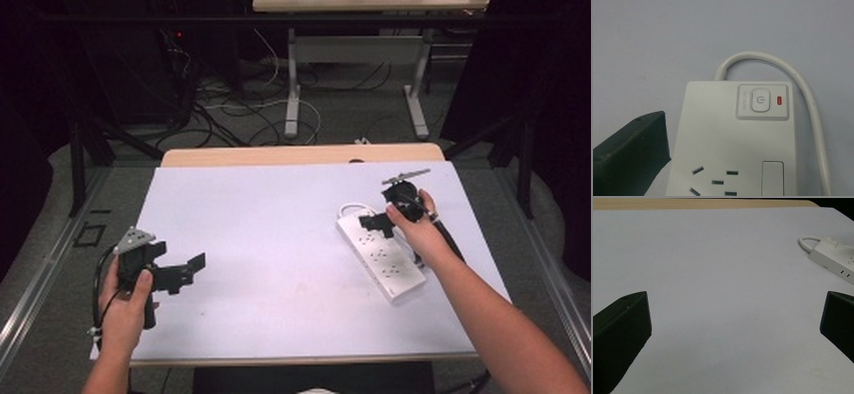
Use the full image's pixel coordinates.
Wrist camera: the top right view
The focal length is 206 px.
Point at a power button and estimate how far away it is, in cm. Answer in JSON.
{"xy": [761, 101], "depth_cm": 15.0}
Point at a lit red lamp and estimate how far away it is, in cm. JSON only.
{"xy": [779, 100], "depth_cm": 14.9}
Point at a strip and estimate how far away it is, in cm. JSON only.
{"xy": [737, 157], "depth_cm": 13.7}
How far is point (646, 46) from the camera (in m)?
0.216
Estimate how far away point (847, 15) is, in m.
0.209
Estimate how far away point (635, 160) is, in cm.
6.9
